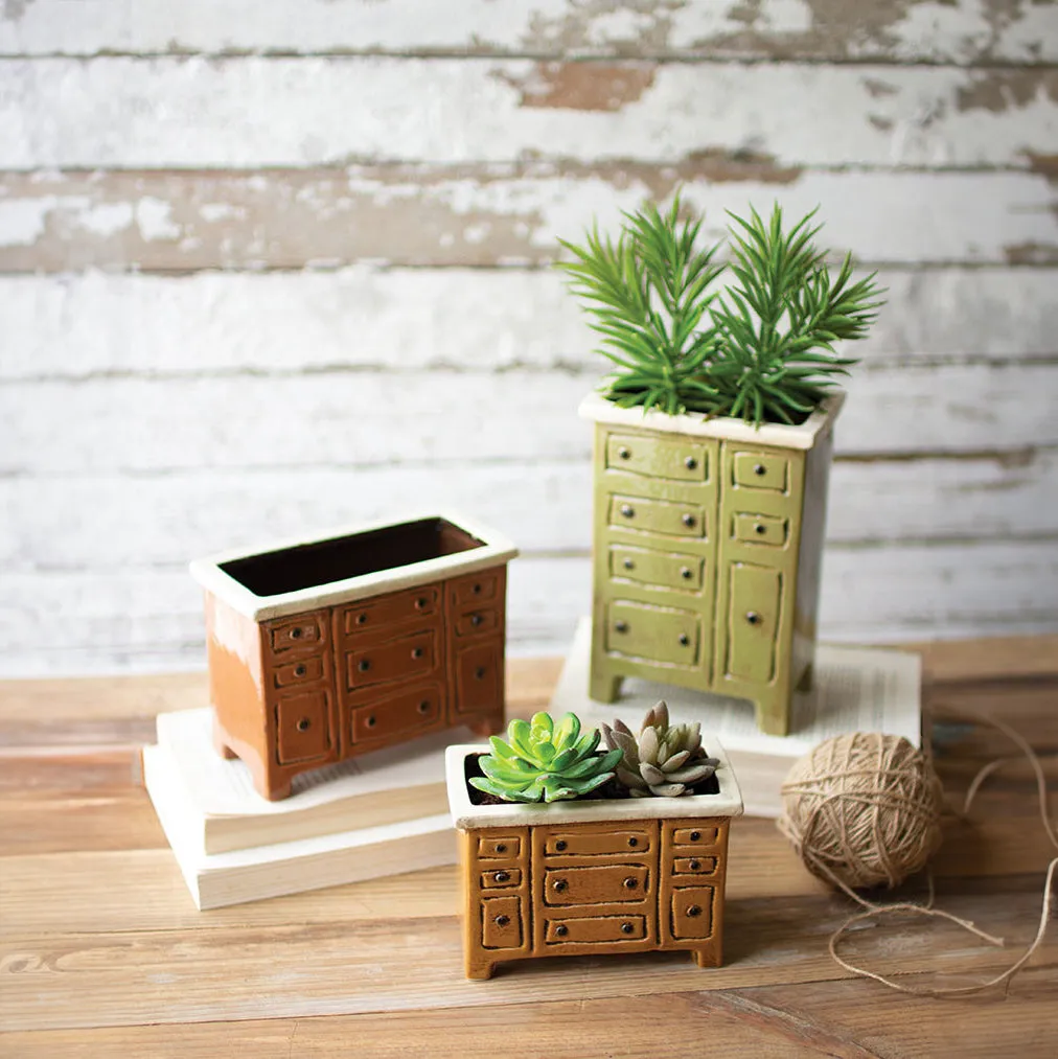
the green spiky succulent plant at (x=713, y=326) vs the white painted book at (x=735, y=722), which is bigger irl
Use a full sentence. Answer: Taking the green spiky succulent plant at (x=713, y=326) and the white painted book at (x=735, y=722) at their real sizes, the bigger is the white painted book.
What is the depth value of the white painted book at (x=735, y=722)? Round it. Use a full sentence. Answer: The camera sees the white painted book at (x=735, y=722) at a depth of 1.2 m.
